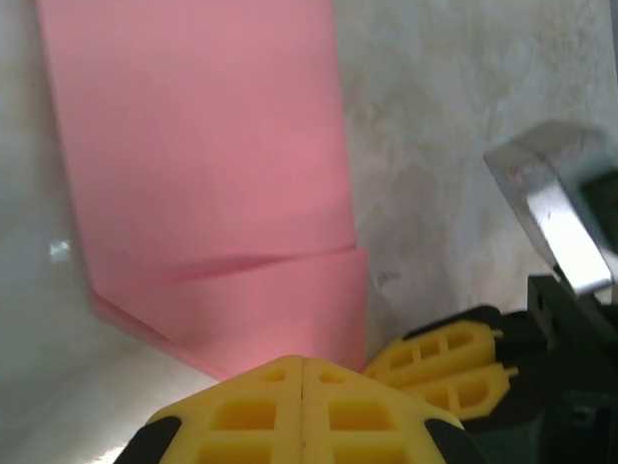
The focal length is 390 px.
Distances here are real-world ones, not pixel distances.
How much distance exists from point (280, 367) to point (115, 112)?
78 millimetres

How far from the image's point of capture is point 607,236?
0.269ft

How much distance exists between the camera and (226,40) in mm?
124

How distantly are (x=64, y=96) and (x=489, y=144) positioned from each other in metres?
0.222

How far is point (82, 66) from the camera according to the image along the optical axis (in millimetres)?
97

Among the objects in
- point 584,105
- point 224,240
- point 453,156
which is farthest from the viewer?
point 584,105

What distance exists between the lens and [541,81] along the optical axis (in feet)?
0.969

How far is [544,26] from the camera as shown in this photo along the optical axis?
0.992 feet

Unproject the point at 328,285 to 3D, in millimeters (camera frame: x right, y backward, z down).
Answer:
(7, -150, 20)

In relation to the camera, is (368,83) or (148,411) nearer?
(148,411)

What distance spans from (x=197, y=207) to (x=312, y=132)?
5.4 centimetres

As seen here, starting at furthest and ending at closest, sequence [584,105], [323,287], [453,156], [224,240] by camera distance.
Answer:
[584,105], [453,156], [323,287], [224,240]

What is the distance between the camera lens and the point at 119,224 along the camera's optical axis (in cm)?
10.2

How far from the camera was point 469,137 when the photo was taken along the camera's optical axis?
0.729 ft

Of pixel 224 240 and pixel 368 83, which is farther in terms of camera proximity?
pixel 368 83

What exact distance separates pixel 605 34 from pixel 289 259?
0.465 m

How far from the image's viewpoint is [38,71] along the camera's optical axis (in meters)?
0.091

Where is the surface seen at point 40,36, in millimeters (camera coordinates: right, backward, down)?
(-64, -91, -47)

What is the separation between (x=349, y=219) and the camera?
0.518ft

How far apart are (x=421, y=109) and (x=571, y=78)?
0.782ft

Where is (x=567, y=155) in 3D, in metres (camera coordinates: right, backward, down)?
(0.055, -0.084, -0.016)

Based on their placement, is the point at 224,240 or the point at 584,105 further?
the point at 584,105

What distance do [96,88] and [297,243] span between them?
0.077 meters
